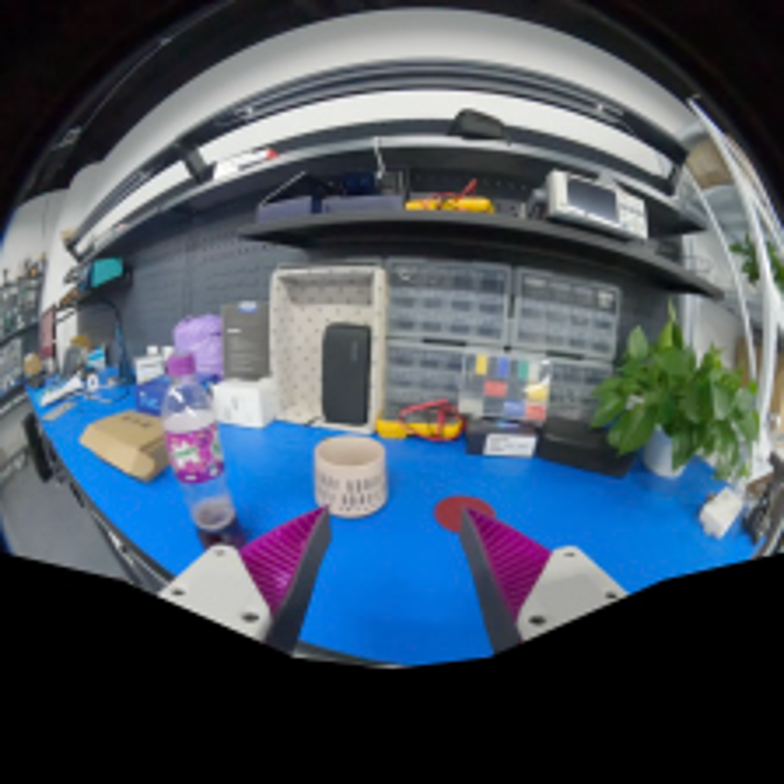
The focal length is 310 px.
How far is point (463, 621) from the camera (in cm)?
22.9
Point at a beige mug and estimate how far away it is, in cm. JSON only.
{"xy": [348, 470], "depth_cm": 35.8}
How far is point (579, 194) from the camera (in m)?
0.36
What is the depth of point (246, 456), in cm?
52.5
